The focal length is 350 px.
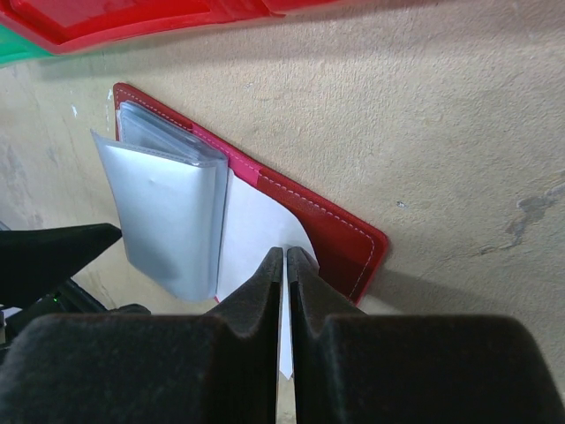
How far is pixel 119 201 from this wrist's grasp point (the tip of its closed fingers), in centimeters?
9.2

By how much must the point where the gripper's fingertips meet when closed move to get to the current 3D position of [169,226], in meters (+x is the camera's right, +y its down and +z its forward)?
(-0.058, -0.011, 0.022)

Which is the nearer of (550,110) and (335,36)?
(550,110)

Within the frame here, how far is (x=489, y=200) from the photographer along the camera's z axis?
0.097 metres

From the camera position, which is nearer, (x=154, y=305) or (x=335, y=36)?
(x=335, y=36)

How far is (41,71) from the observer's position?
235 millimetres

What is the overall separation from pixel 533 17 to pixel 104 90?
20.2 cm

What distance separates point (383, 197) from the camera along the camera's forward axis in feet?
0.383

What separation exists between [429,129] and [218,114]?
0.289 ft

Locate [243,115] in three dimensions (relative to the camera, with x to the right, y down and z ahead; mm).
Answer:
(-18, -41, 140)

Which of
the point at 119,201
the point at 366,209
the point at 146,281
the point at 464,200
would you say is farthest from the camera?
the point at 146,281

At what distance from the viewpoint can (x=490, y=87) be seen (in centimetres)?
8.6

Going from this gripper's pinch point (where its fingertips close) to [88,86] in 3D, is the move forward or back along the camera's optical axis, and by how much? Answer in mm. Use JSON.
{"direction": "forward", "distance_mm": 55}

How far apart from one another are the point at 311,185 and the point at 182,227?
2.79 inches

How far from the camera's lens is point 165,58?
0.154 meters

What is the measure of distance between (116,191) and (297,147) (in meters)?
0.099

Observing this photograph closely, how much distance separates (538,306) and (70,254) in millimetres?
223

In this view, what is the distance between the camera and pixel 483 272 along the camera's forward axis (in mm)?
106

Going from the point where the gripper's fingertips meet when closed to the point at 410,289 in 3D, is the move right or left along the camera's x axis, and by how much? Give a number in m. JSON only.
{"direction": "right", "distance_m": 0.045}

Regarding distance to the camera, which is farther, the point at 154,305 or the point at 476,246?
the point at 154,305

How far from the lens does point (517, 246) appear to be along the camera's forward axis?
9.7cm

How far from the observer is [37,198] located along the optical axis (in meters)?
0.368

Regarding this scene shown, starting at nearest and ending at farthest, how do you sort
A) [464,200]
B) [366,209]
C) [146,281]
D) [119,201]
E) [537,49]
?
[537,49]
[464,200]
[366,209]
[119,201]
[146,281]

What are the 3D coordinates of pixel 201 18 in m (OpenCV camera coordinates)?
(-0.022, -0.051, 0.089)

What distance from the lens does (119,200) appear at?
0.175 metres

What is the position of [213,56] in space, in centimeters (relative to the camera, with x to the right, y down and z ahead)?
(-3.0, -6.3, 13.6)
